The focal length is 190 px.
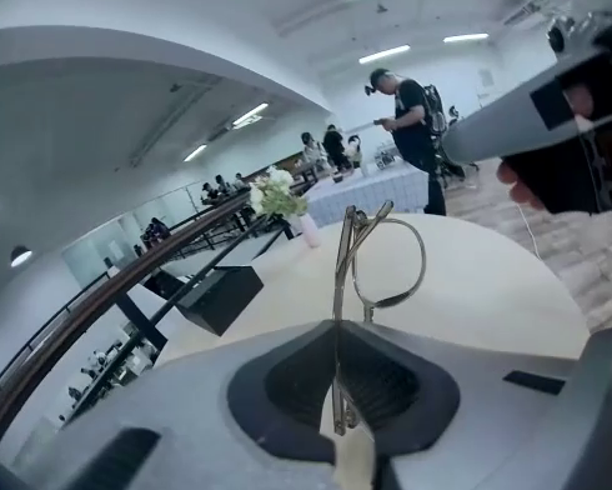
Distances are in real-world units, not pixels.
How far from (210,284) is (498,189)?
3.100 m

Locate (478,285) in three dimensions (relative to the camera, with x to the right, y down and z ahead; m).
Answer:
(0.323, 0.086, 0.270)

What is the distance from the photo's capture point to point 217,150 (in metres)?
5.593

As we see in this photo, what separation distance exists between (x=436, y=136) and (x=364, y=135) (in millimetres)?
4166

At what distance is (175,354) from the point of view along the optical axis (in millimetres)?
456

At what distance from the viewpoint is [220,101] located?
12.171 ft

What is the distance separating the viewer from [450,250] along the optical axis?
15.03 inches

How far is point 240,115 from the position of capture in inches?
193.44

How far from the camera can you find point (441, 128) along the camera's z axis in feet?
3.449

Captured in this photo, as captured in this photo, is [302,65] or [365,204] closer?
[365,204]

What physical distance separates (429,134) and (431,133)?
23 mm

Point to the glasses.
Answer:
(386,266)

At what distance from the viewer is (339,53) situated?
10.188 feet

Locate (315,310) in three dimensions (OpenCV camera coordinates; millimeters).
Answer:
(19, 150, 422)

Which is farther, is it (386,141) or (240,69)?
(386,141)

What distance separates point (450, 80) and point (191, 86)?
19.830 ft

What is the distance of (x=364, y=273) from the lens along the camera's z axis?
1.527 feet
